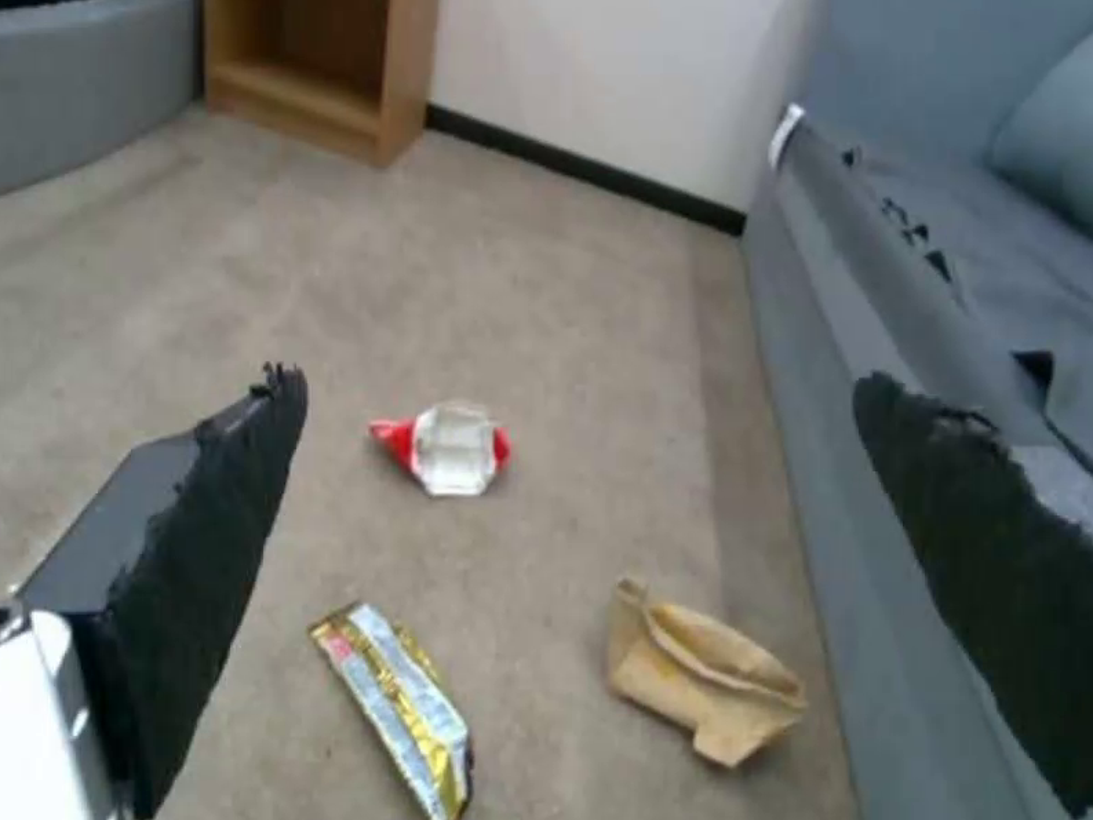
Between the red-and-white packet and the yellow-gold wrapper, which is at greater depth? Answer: red-and-white packet
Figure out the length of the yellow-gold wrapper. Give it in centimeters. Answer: 18.1
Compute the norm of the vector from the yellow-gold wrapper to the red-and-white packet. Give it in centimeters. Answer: 26.2
